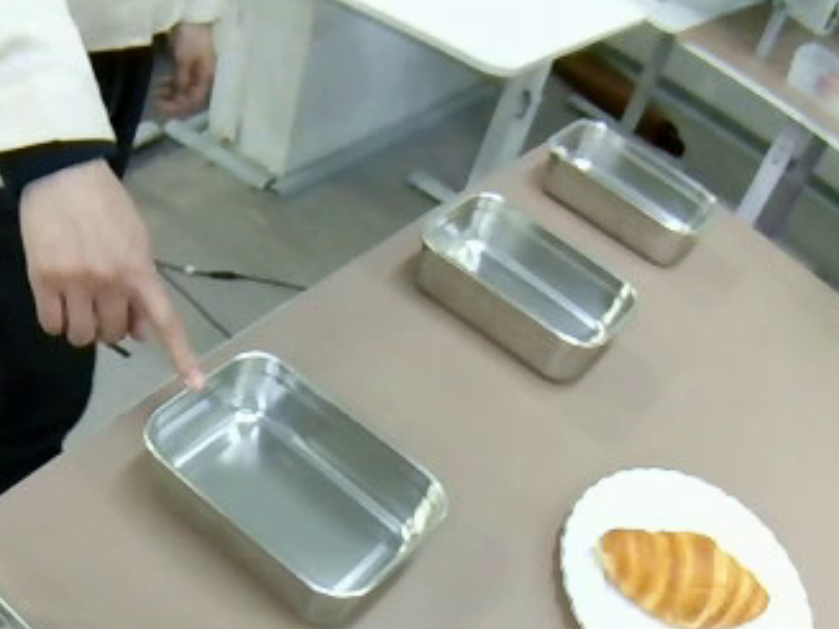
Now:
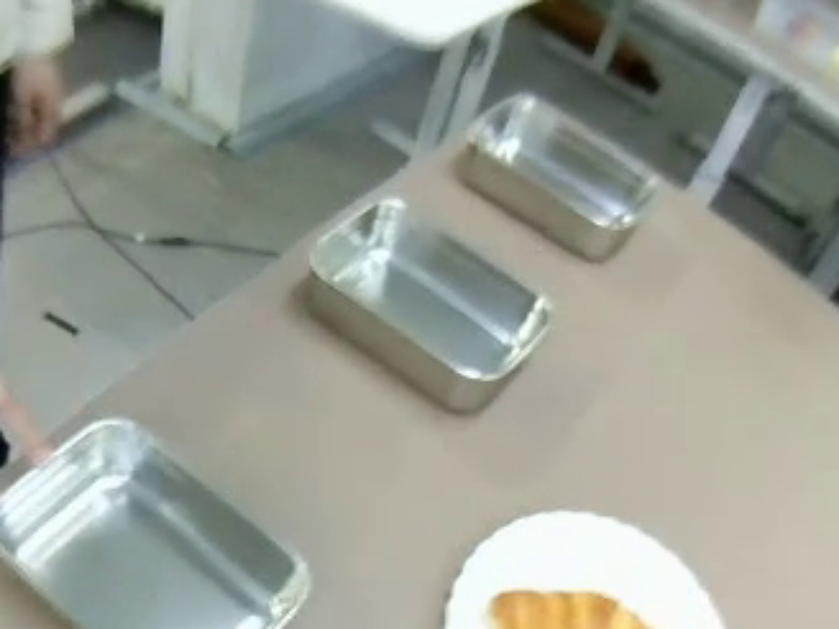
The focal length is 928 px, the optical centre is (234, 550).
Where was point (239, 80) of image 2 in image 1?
[289, 122]
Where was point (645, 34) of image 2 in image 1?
[671, 99]
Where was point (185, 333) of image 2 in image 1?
[305, 297]
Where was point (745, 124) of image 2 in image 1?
[774, 176]
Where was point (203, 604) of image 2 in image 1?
[341, 526]
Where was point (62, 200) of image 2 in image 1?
hidden
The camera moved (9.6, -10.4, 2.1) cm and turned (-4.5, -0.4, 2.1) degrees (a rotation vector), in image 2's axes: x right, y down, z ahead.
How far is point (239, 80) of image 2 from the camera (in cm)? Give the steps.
Same point in image 1: (289, 122)
Lens distortion: too large to triangulate
Depth by eye ≈ 203.0 cm
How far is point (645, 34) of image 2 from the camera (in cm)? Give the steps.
Same point in image 1: (671, 99)
Lens distortion: too large to triangulate
Depth by eye ≈ 275.7 cm
